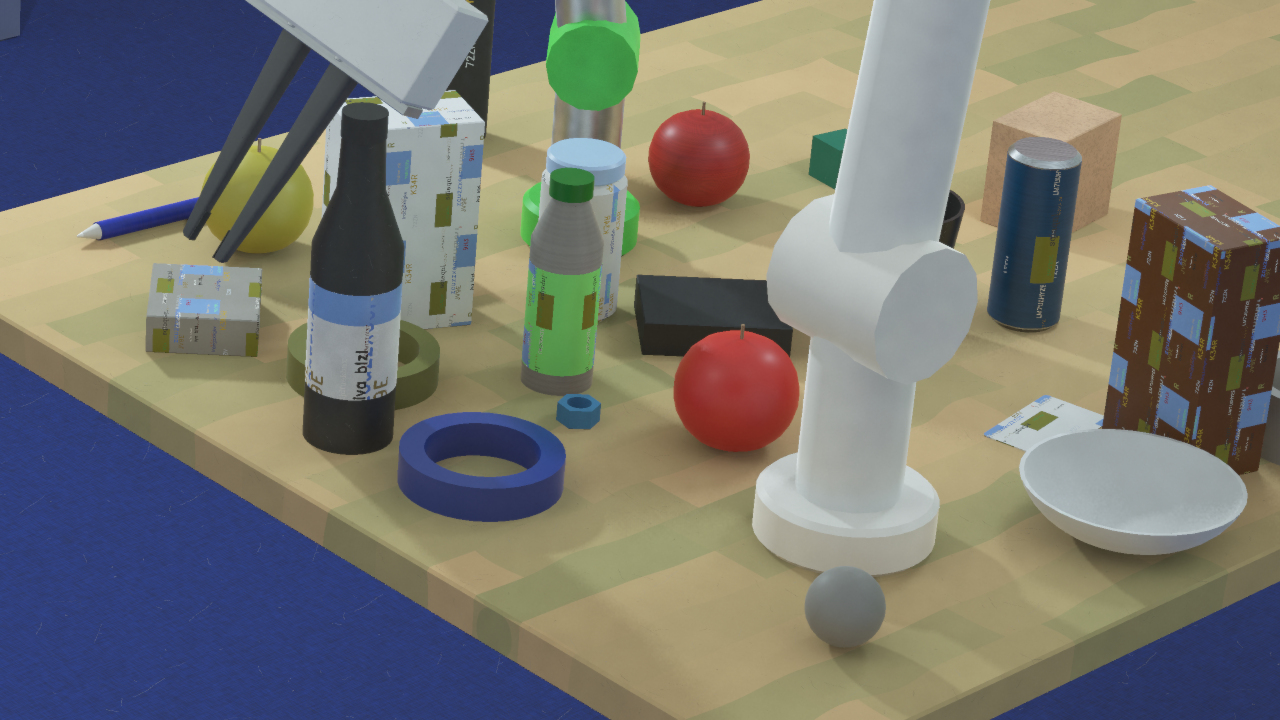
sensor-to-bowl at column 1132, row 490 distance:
261 cm.
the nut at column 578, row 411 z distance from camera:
263 cm.
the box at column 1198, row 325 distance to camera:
259 cm.
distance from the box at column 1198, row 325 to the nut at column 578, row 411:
41 cm.
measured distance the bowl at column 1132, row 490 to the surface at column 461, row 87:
69 cm.
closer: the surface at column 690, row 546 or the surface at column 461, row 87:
The surface at column 690, row 546.
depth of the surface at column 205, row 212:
207 cm.
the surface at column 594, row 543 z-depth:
249 cm.
